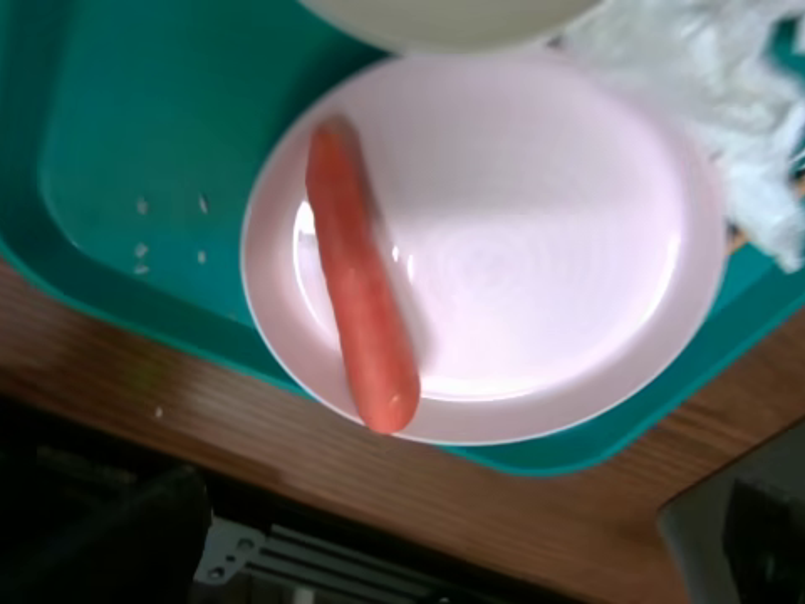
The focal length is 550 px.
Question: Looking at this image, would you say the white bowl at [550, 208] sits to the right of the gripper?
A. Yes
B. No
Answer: A. Yes

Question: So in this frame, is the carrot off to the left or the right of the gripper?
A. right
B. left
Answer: B. left

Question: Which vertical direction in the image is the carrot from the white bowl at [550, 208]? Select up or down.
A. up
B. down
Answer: B. down

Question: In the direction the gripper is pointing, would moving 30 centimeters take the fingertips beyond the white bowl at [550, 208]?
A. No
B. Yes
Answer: B. Yes

